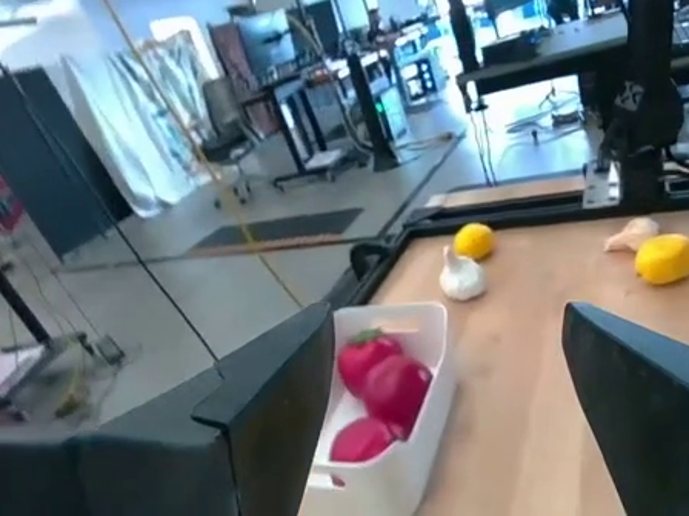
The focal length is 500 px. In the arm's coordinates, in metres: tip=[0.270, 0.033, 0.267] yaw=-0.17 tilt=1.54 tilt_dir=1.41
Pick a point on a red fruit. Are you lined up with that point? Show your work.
Red fruit: pixel (369, 347)
Going straight down, the gripper lands: below the image
Offset right in the image ≈ -0.113 m
Offset up in the image ≈ 0.328 m
Image right, in the arm's axes = (cos(yaw), sin(yaw)) = (cos(-0.17), sin(-0.17)) = (0.986, -0.169)
Image up, in the arm's axes = (-sin(yaw), cos(yaw)) = (0.169, 0.986)
Move = offset right * image right + offset up * image up = -0.113 * (0.986, -0.169) + 0.328 * (0.169, 0.986) = (-0.056, 0.343) m
New position = tip + move = (0.270, 0.033) + (-0.056, 0.343) = (0.214, 0.376) m
Distance to move = sqrt((-0.056)^2 + 0.343^2) = 0.348 m
Lined up (within 0.02 m)? 0.348 >= 0.02, so no
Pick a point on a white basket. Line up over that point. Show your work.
White basket: pixel (380, 492)
Going straight down, the gripper lands: below the image
Offset right in the image ≈ -0.100 m
Offset up in the image ≈ 0.171 m
Image right, in the arm's axes = (cos(yaw), sin(yaw)) = (cos(-0.17), sin(-0.17)) = (0.986, -0.169)
Image up, in the arm's axes = (-sin(yaw), cos(yaw)) = (0.169, 0.986)
Move = offset right * image right + offset up * image up = -0.100 * (0.986, -0.169) + 0.171 * (0.169, 0.986) = (-0.070, 0.186) m
New position = tip + move = (0.270, 0.033) + (-0.070, 0.186) = (0.200, 0.219) m
Distance to move = sqrt((-0.070)^2 + 0.186^2) = 0.199 m
Lined up before the move (within 0.02 m)? 0.199 >= 0.02, so no
